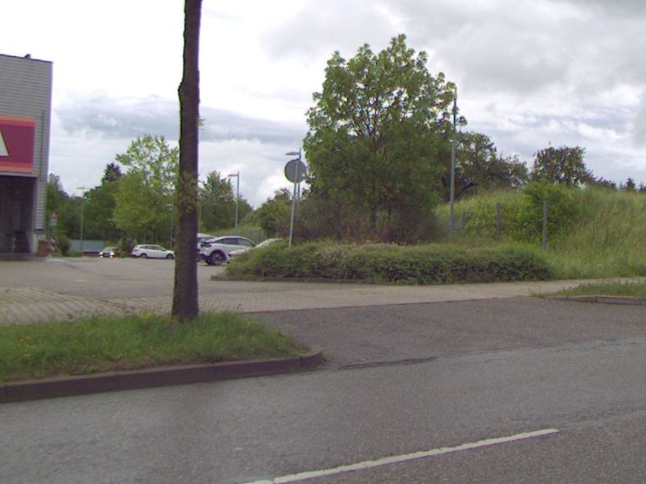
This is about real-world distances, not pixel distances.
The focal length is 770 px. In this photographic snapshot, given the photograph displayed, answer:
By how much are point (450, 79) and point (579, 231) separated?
6.56 metres

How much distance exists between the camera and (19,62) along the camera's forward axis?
50.4 metres

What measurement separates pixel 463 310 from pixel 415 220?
10.8 m

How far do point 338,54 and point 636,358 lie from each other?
15.6 metres

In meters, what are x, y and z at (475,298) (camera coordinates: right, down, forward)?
(2.55, 0.91, 12.80)

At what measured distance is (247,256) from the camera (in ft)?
66.6

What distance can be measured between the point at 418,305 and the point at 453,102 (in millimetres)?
12129

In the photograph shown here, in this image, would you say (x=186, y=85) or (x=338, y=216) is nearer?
(x=186, y=85)

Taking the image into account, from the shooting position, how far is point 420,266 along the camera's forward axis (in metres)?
16.5

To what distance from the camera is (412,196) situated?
23.2m

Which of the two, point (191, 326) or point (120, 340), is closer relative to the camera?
point (120, 340)

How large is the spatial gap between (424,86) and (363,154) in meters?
2.89

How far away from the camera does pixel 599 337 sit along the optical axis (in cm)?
1023

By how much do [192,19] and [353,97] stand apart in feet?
49.8

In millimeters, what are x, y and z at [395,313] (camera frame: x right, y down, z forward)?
(1077, 1003, 11265)

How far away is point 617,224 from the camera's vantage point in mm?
25074

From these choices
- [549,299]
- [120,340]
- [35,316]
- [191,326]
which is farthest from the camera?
[549,299]

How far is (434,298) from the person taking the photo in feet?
41.3

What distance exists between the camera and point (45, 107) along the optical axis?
169ft

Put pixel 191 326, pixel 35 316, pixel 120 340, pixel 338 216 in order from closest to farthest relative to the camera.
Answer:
pixel 120 340
pixel 191 326
pixel 35 316
pixel 338 216

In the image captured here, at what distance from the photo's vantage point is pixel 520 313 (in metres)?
11.8

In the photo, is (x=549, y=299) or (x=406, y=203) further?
(x=406, y=203)

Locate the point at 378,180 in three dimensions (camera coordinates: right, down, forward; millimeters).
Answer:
(1761, -1867, 24085)
